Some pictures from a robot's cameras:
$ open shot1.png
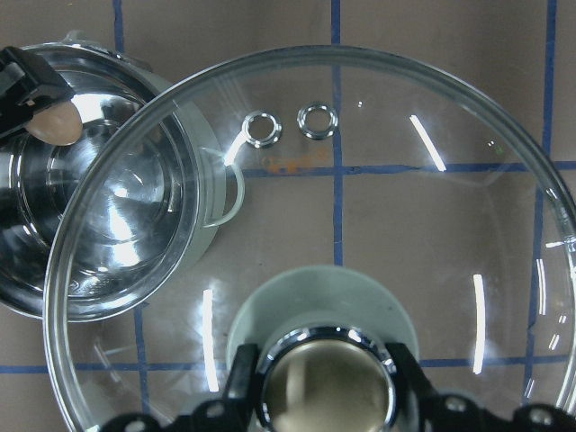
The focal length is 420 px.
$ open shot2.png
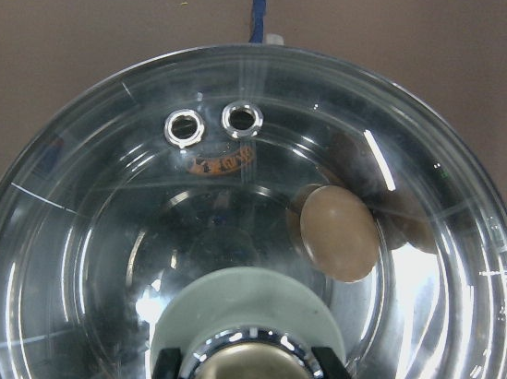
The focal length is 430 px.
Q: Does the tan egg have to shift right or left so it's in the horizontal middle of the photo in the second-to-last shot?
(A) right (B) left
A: A
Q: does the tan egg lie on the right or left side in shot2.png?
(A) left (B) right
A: B
